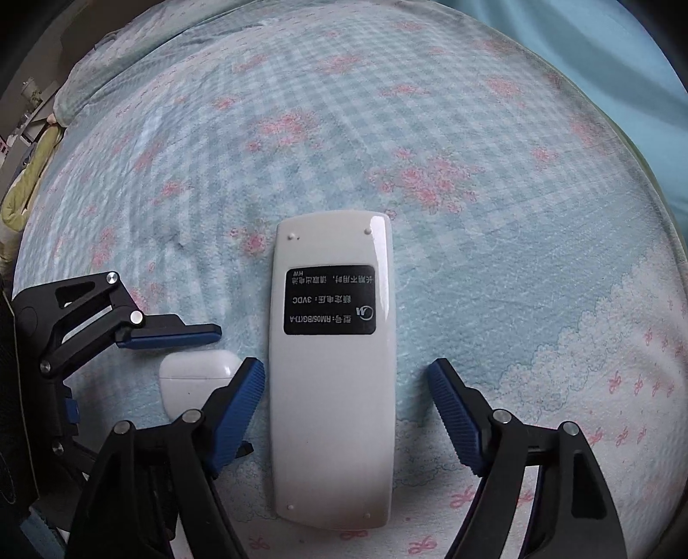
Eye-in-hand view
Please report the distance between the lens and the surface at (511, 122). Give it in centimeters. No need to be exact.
14
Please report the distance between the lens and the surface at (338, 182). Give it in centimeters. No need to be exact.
14
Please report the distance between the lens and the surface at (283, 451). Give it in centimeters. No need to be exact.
10
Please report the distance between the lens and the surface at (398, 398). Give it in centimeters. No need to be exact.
11
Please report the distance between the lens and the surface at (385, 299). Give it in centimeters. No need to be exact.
11
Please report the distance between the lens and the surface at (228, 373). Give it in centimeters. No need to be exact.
11
